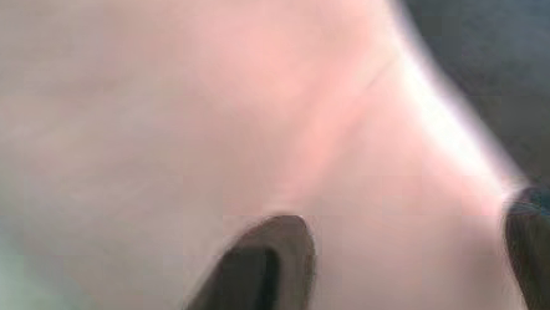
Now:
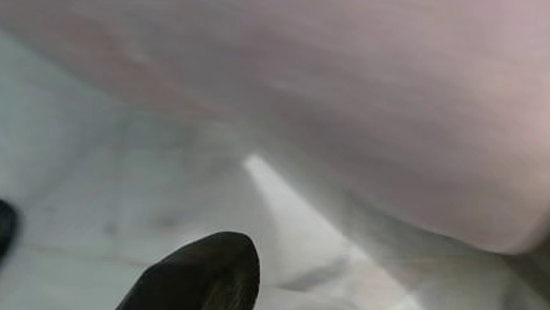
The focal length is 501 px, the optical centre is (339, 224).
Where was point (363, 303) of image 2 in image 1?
out of view
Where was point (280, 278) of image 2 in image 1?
out of view
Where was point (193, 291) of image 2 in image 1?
on the gripper
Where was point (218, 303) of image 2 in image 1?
on the gripper
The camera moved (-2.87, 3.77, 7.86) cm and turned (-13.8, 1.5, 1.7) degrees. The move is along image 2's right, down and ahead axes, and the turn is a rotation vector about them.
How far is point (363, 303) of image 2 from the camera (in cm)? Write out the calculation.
Match in image 1: out of view, so can't triangulate
Depth ≈ 70.5 cm
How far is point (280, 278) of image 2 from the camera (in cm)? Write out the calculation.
Match in image 1: out of view, so can't triangulate
Depth ≈ 67.4 cm
